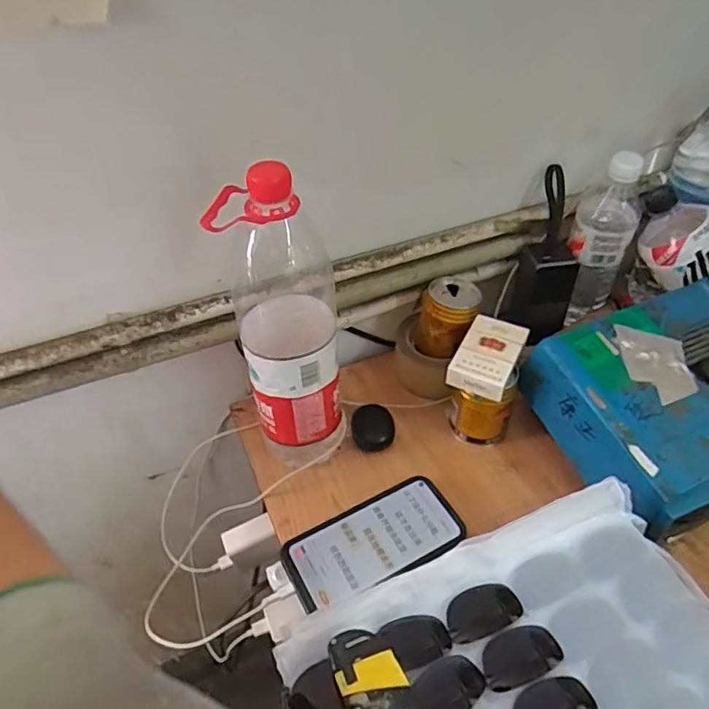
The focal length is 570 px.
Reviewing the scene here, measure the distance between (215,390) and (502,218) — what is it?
1.310 feet

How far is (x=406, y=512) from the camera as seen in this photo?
0.558 meters

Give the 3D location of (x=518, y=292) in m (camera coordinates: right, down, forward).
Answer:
(0.212, -0.080, 0.740)

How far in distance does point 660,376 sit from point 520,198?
0.278 meters

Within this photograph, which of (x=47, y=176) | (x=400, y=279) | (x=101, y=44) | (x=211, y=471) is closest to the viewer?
(x=101, y=44)

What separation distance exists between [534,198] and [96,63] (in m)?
0.504

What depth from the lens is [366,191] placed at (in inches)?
25.42

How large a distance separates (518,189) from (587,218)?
0.289 feet

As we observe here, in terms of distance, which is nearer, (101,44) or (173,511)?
(101,44)

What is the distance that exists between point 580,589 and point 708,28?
60.5 centimetres

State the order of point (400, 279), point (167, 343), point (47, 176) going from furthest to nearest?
1. point (400, 279)
2. point (167, 343)
3. point (47, 176)

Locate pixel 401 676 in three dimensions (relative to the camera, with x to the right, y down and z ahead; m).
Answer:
(0.029, 0.199, 0.353)

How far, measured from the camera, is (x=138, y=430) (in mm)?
662

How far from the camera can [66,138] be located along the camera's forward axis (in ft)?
1.545

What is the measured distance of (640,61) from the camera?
62.2cm

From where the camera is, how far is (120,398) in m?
0.605

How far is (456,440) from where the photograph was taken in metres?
0.635

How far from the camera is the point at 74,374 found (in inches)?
21.60

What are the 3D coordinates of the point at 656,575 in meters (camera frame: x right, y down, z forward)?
(0.224, 0.164, 0.424)

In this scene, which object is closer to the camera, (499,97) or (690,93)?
(499,97)

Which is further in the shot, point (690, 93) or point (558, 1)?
point (690, 93)

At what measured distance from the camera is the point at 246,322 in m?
0.546

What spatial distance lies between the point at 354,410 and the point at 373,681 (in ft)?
1.091
